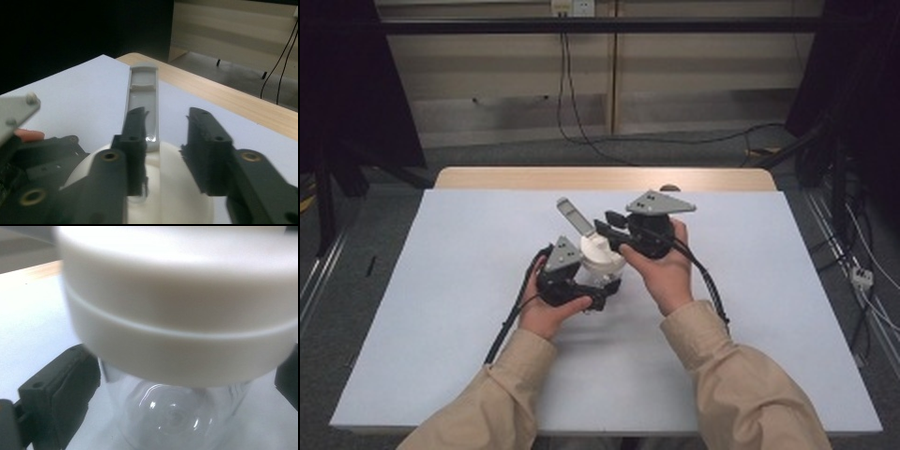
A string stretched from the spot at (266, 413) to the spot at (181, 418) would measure six centimetres.
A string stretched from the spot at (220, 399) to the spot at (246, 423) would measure two centimetres.
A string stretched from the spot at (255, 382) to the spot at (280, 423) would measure three centimetres.
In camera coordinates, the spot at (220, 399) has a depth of fourteen centimetres.
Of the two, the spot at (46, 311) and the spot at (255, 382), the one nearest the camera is the spot at (255, 382).
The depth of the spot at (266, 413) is thirteen centimetres.
